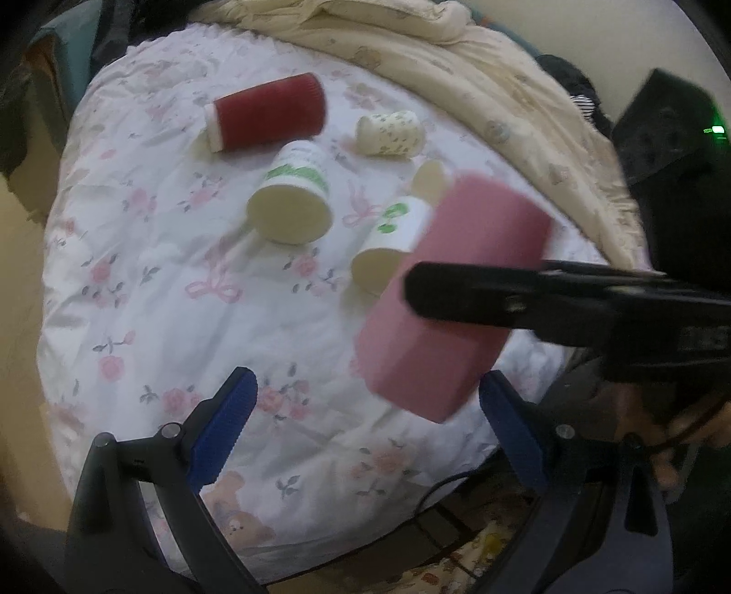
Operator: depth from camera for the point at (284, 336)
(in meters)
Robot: Around 0.209 meters.
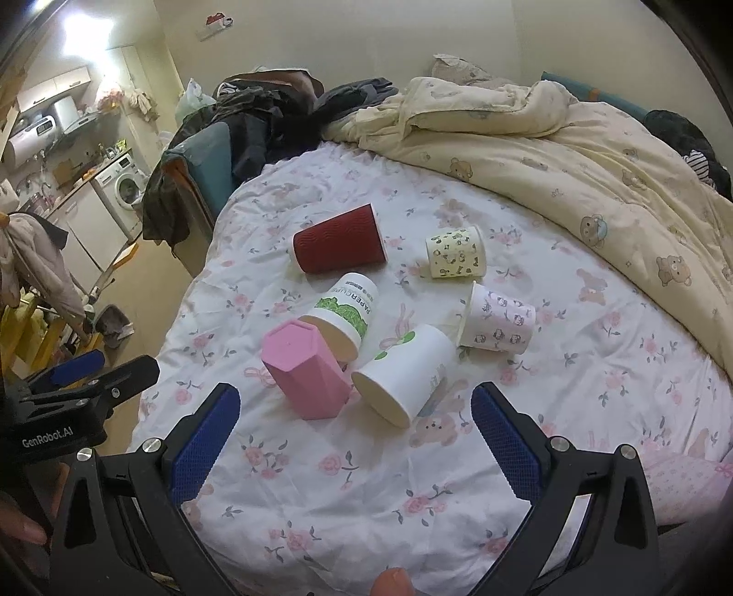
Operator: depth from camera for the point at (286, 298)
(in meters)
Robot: Around 0.378 meters.
